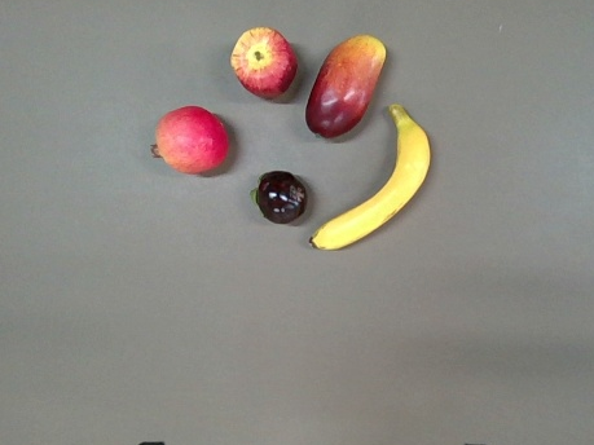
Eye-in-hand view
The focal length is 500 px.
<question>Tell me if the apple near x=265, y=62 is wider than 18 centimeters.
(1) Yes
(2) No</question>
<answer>2</answer>
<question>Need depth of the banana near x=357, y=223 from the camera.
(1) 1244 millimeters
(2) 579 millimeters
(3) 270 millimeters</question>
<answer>2</answer>
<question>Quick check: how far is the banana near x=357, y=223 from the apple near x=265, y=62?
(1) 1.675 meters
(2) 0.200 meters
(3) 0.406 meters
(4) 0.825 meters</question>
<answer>2</answer>
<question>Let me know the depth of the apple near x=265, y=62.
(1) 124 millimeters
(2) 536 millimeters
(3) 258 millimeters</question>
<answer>2</answer>
